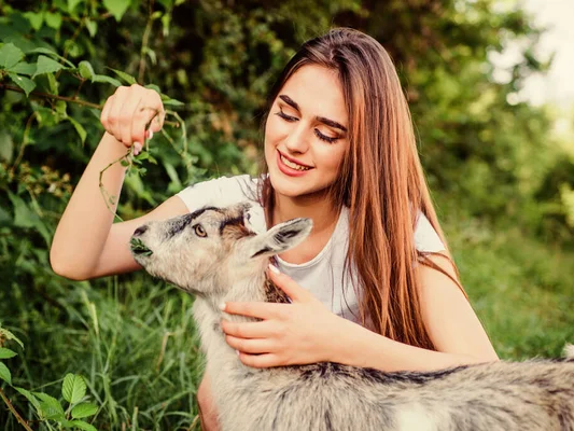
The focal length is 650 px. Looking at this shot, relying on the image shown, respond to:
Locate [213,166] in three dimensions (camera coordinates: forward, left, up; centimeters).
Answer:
(524, 59, 40)

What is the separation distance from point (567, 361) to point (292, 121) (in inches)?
57.0

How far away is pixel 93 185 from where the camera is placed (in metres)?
2.57

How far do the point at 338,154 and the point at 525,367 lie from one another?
45.5 inches

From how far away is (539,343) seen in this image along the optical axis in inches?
189

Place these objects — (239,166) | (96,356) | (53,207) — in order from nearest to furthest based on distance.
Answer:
(96,356) → (53,207) → (239,166)

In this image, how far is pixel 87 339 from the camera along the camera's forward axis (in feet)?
11.9

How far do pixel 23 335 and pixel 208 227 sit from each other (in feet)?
5.37

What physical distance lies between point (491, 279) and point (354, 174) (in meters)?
4.83

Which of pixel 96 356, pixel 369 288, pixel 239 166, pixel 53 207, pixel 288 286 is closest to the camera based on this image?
pixel 288 286

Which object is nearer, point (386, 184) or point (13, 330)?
point (386, 184)

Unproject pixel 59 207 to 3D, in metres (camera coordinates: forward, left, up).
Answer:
(4.12, 1.46, 0.05)

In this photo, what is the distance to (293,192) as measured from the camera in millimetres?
2845

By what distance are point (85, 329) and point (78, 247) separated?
1.59 metres

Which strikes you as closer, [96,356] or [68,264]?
[68,264]

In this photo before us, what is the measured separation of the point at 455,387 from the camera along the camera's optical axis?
2.22 meters

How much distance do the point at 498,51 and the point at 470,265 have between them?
3.22 meters

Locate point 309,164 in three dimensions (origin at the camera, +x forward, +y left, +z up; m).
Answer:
(2.81, -0.10, 0.22)

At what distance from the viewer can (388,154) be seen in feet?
9.68

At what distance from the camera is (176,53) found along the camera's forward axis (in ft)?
18.3

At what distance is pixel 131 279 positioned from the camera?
4945mm

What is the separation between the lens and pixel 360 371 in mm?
2376

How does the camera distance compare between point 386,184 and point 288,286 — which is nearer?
point 288,286
